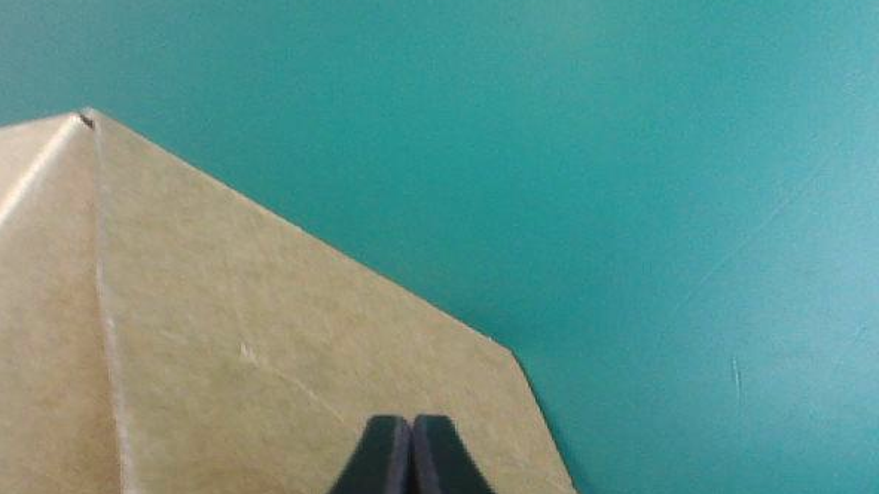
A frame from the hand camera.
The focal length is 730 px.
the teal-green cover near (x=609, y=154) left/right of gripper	right
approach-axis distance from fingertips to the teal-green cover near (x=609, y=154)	165 mm
